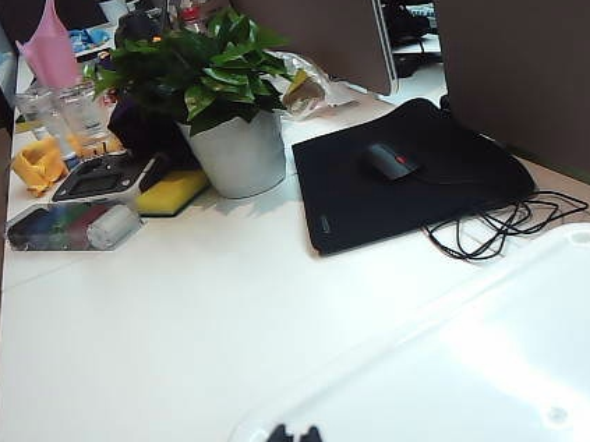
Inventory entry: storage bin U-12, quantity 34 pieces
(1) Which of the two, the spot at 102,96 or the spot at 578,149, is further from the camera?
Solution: the spot at 102,96
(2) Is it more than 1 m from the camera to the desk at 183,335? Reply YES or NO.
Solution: NO
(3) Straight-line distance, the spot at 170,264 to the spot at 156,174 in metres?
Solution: 0.257 m
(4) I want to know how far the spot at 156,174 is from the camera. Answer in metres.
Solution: 1.075 m
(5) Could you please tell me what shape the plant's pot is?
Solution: Round, tapering towards the base.
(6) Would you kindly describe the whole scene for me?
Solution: This is a pale work surface with a leafy potted plant, a mouse on a pad and a loosely coiled cable. Various small items are gathered on the left, including a yellow block and some clear containers. A glossy white board lies at the lower right, and dark panels stand behind.
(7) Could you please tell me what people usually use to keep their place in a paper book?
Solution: A bookmark.
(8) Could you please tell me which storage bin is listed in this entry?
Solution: U-12
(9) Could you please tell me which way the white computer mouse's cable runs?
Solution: The mouse is actually black; its cable runs right.
